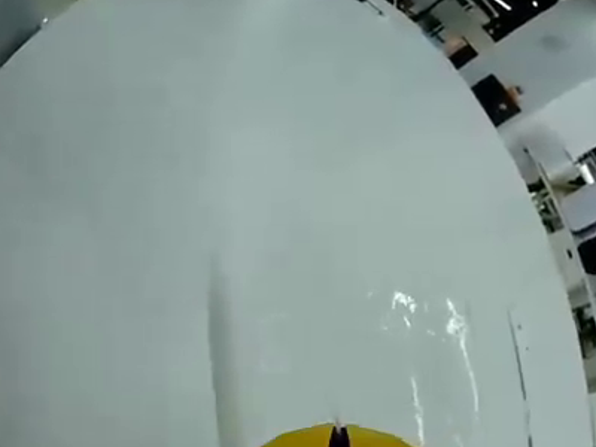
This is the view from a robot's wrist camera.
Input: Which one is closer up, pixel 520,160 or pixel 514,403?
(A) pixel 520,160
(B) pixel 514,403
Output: B
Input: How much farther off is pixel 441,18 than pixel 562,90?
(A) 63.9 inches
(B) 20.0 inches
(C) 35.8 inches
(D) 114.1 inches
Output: D
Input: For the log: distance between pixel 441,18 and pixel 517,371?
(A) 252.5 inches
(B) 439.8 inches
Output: A
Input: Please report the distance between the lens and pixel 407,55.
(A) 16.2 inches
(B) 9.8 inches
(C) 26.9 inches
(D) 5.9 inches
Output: C
